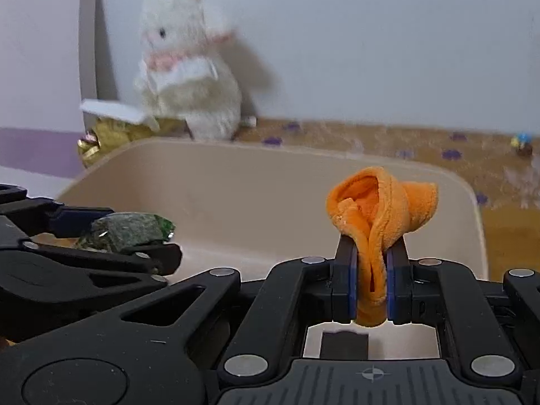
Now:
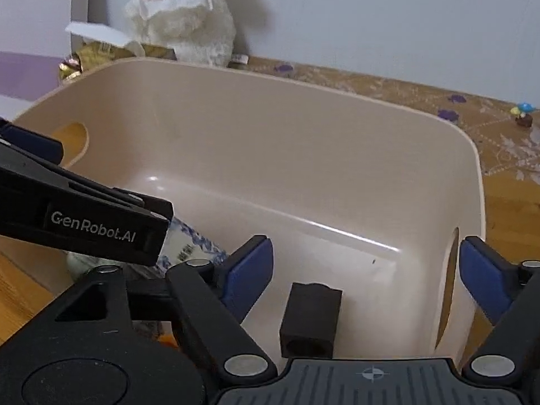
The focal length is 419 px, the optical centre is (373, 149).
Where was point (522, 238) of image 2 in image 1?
[530, 263]
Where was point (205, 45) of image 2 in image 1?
[215, 111]
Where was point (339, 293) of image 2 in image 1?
[365, 338]
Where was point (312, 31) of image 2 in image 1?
[314, 88]
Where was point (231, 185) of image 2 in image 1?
[256, 245]
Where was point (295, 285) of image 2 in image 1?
[325, 334]
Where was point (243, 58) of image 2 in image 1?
[252, 120]
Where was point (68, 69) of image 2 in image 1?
[86, 145]
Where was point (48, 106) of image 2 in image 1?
[80, 188]
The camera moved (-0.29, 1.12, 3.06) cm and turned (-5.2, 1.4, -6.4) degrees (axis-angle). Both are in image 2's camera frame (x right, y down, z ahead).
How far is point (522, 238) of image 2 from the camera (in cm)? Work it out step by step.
In image 1: (530, 263)
Lens distortion: too large to triangulate
Depth by eye ≈ 35.4 cm
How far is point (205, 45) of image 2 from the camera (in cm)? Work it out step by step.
In image 1: (215, 111)
Lens distortion: too large to triangulate
Depth by eye ≈ 50.2 cm
